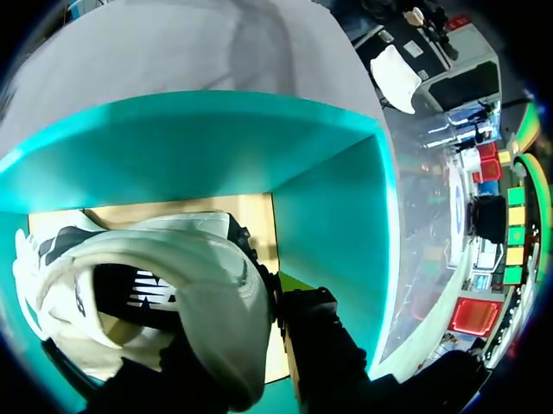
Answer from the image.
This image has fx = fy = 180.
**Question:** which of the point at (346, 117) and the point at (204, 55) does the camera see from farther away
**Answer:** It would be the point at (204, 55).

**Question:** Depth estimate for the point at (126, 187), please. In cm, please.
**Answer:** Roughly 9.3cm.

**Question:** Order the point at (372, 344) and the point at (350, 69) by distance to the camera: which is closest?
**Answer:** The point at (372, 344) is nearer.

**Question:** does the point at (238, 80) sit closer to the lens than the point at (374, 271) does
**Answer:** No.

